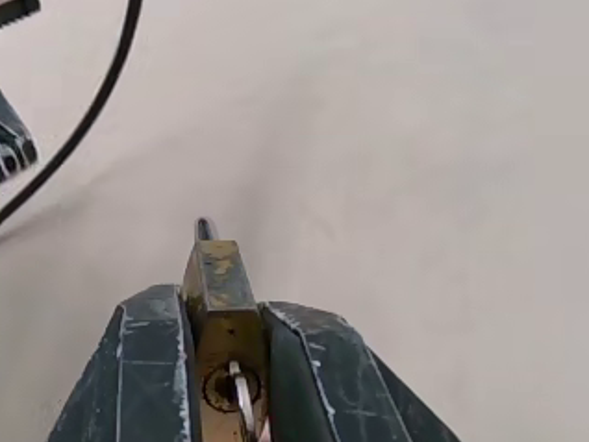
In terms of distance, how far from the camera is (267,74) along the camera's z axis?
35.6cm

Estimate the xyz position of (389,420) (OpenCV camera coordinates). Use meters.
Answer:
(0.009, 0.019, 0.070)

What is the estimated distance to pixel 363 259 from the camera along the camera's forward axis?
0.872 feet

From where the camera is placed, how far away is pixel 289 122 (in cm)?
32.8

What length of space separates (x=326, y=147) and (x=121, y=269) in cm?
9.8

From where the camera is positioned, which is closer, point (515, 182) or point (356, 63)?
point (515, 182)

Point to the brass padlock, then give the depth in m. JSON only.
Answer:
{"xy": [217, 274], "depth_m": 0.103}

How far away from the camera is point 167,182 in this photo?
32.5cm

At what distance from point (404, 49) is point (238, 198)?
0.337ft

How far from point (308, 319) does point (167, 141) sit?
10.54 inches

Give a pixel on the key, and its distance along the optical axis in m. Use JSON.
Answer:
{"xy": [241, 404], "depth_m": 0.090}

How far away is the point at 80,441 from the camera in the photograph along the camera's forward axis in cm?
6.3

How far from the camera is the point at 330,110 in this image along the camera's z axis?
326 mm

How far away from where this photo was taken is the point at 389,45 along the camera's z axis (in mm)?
345

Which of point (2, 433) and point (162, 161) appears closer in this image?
point (2, 433)

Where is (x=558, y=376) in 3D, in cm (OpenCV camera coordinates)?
(7.4, 4.5, 22.1)

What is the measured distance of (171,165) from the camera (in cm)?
33.3

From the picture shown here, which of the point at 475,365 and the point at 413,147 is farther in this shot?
the point at 413,147

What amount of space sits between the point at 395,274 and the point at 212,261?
0.16 m
